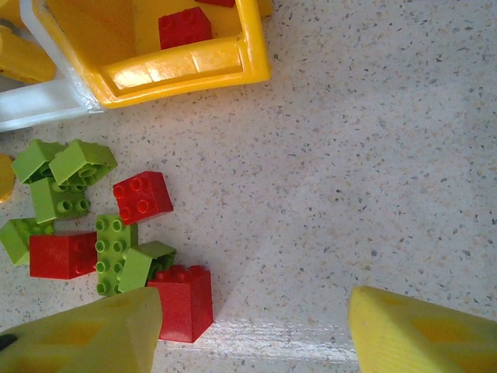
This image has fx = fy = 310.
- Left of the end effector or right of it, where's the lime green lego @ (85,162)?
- Left, judging by the image.
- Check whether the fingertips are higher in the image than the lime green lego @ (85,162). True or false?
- False.
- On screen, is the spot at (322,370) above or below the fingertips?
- In the 2D image, the spot at (322,370) is below the fingertips.
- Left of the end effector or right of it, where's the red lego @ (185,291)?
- Left, judging by the image.
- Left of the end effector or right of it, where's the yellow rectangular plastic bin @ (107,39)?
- Left, judging by the image.
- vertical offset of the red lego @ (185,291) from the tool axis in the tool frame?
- Go 7.0 cm down.
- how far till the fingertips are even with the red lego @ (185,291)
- I'd say 7.5 cm.
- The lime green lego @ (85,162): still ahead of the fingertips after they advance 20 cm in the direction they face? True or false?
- false
